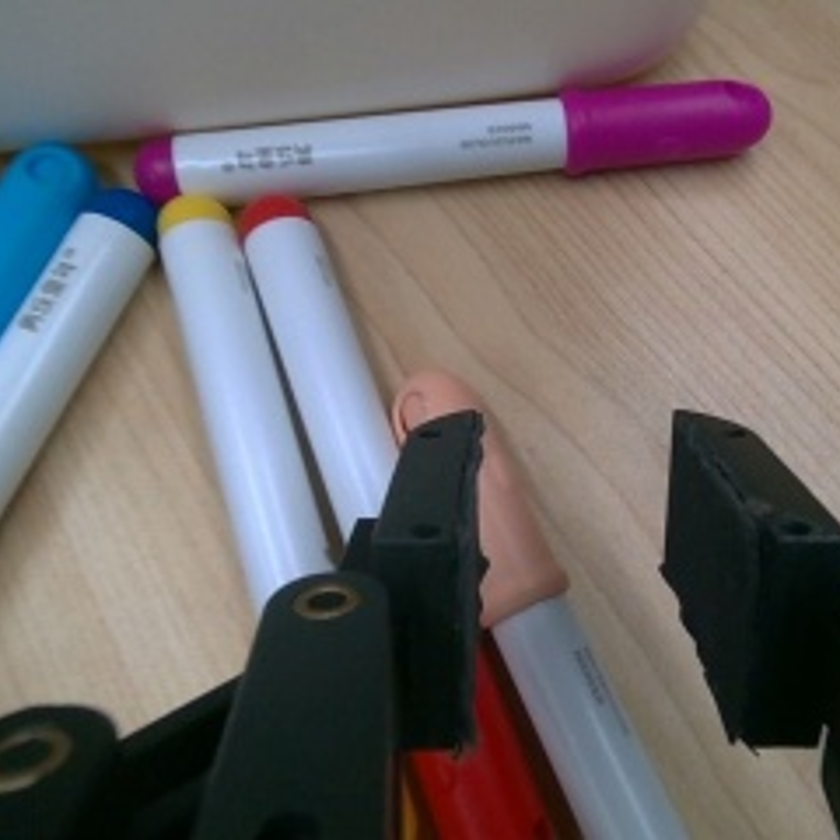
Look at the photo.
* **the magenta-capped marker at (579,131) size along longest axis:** 0.133 metres
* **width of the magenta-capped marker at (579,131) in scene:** 0.014 metres
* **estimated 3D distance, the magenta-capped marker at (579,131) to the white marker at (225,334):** 0.083 metres
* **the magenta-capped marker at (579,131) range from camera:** 0.160 metres
